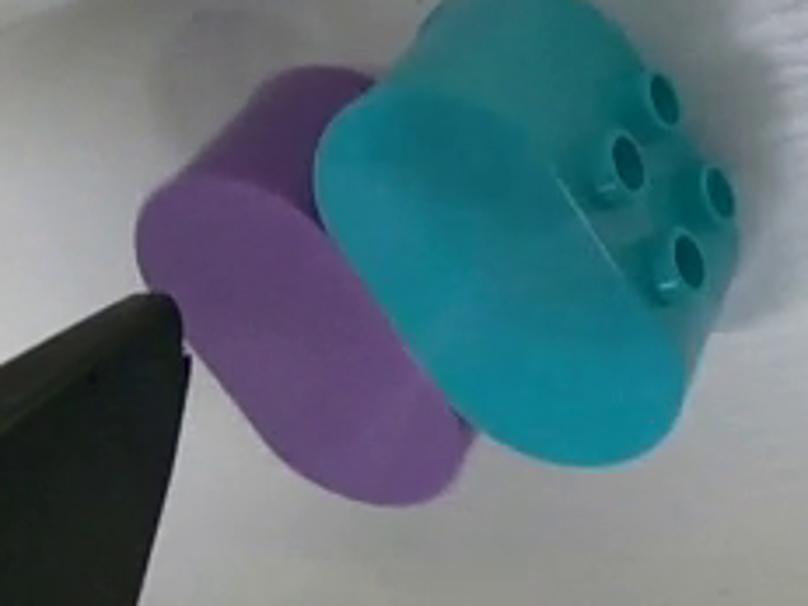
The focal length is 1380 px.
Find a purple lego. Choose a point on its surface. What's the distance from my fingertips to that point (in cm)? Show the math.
Where the fingertips would meet: pixel (504, 331), depth ≈ 14.9 cm
Purple lego: pixel (285, 320), depth ≈ 20.0 cm
Forward = object depth − fingertip depth = 20.0 − 14.9 = 5.1 cm
Right of the fingertips ≈ -3.4 cm
Down from the fingertips ≈ 0.5 cm
Total distance = √(forward² + right² + down²) = √(5.1² + (-3.4)² + 0.5²) = 6.1 cm
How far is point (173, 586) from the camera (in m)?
0.31
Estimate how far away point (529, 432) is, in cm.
19.5
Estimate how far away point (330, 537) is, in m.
0.28
